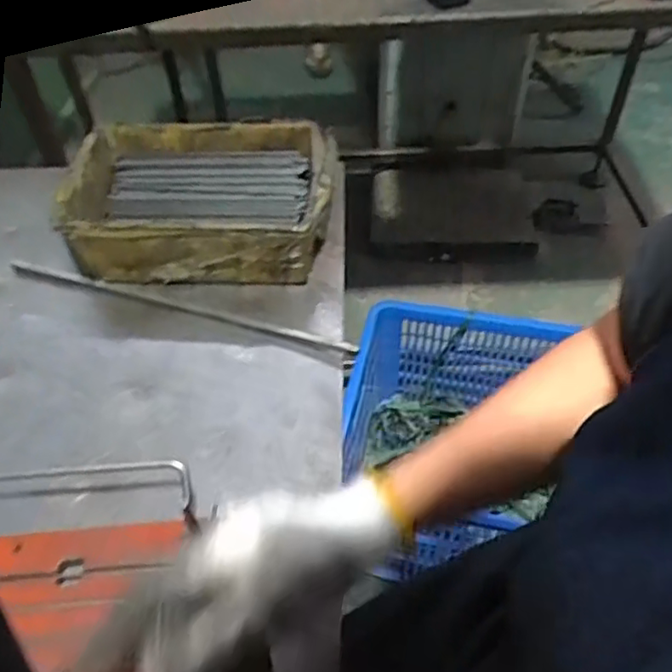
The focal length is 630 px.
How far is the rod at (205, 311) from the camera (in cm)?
59.3
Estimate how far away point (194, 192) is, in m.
0.606
